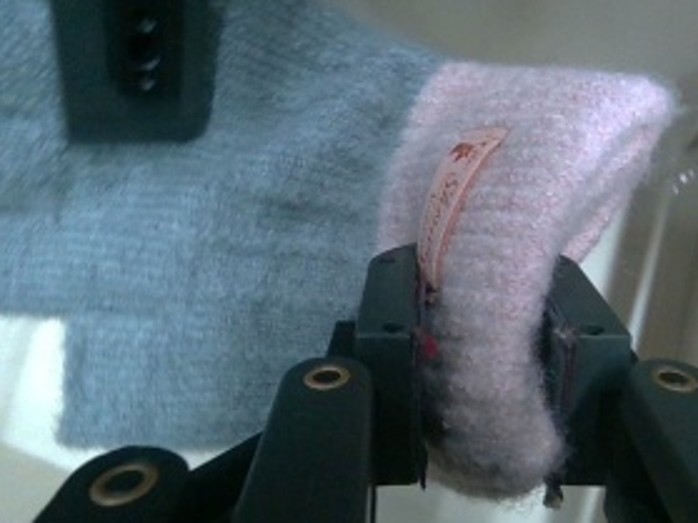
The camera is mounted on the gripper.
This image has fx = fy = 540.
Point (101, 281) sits 12.8cm from the camera.
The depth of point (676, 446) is 5.5cm.
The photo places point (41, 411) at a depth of 21.9cm.
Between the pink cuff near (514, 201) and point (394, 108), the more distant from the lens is point (394, 108).
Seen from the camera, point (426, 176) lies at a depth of 11.2cm.
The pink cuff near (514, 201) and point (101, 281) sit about 9.2cm from each other.
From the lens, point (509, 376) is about 8.0cm away.
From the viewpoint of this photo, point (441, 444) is 8.6cm away.
